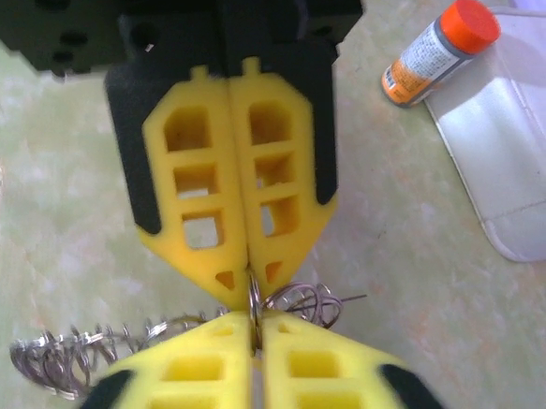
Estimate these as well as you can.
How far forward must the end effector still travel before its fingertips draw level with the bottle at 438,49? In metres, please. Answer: The gripper's remaining advance to be level with the bottle at 438,49 is 0.291 m.
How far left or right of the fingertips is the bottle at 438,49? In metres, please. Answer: The off-center distance of the bottle at 438,49 from the gripper centerline is 0.176 m right.
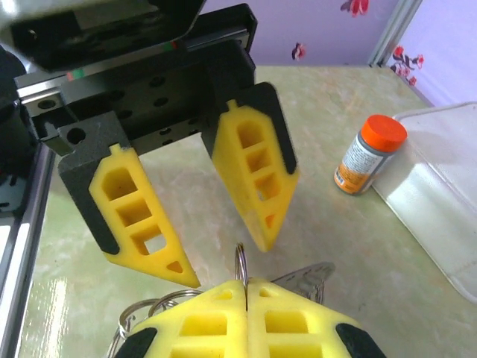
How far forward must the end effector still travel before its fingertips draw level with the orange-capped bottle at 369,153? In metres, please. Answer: The gripper's remaining advance to be level with the orange-capped bottle at 369,153 is 0.272 m.
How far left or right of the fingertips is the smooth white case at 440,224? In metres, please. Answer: The off-center distance of the smooth white case at 440,224 from the gripper centerline is 0.239 m right.
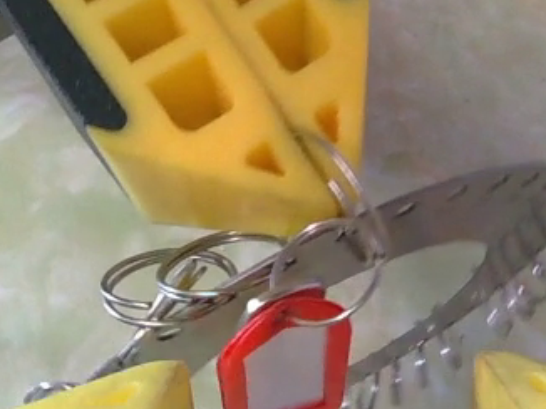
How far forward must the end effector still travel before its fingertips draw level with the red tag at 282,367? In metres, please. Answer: The gripper's remaining advance to be level with the red tag at 282,367 is 0.013 m.
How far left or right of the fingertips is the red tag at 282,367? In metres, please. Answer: The off-center distance of the red tag at 282,367 from the gripper centerline is 0.008 m left.
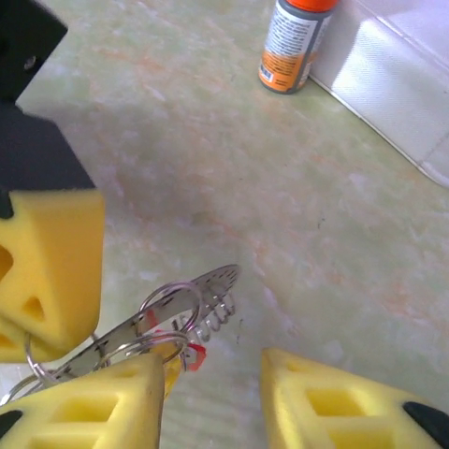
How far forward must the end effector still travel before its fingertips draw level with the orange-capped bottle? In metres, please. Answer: The gripper's remaining advance to be level with the orange-capped bottle is 0.309 m.
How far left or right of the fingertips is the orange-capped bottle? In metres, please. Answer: The off-center distance of the orange-capped bottle from the gripper centerline is 0.082 m right.
